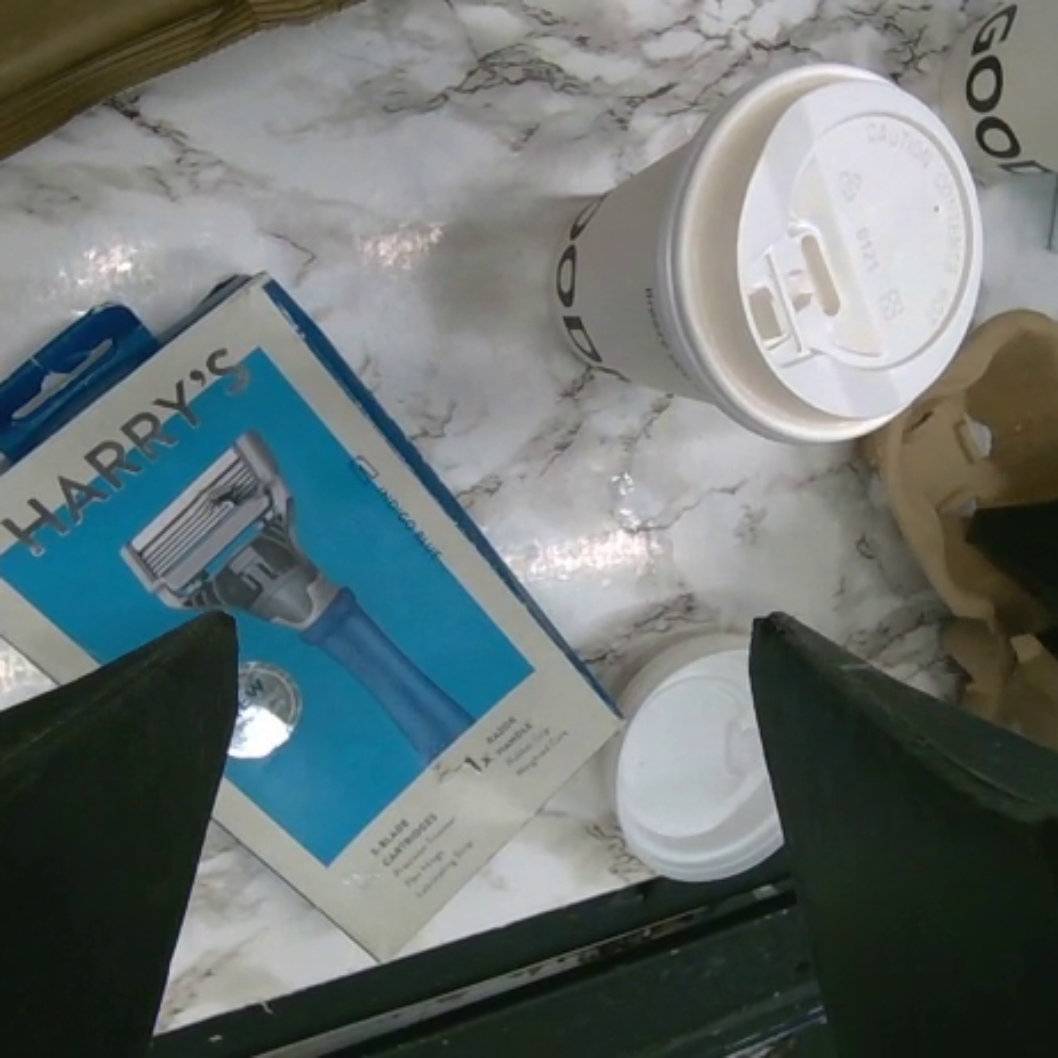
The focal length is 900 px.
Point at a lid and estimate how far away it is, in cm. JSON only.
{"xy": [692, 782], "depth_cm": 34.2}
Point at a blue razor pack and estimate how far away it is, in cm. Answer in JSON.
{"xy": [214, 468], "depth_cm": 24.8}
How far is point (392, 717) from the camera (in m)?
0.280
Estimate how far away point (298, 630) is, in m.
0.265
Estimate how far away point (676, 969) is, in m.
0.383
